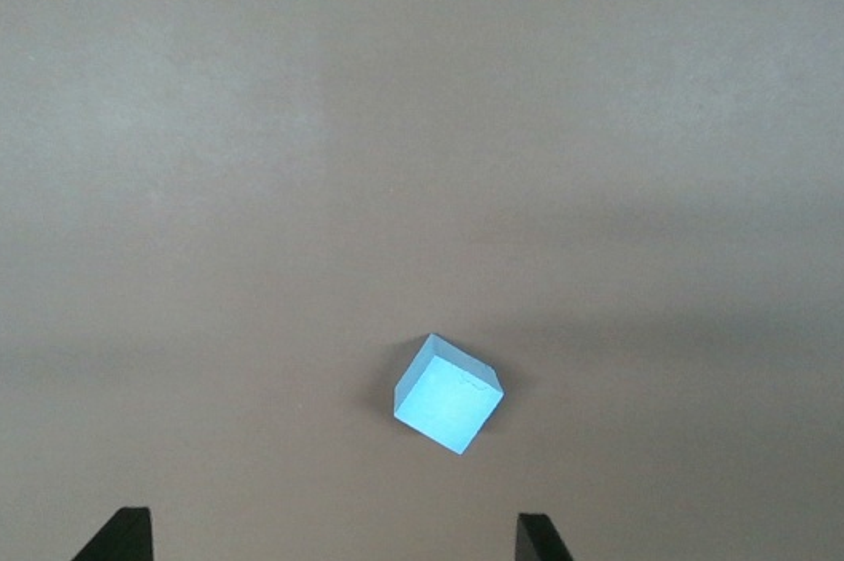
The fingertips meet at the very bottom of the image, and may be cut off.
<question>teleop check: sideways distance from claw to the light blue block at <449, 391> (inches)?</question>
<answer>right 2.6</answer>
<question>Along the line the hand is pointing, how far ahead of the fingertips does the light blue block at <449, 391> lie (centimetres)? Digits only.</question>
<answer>29.8</answer>
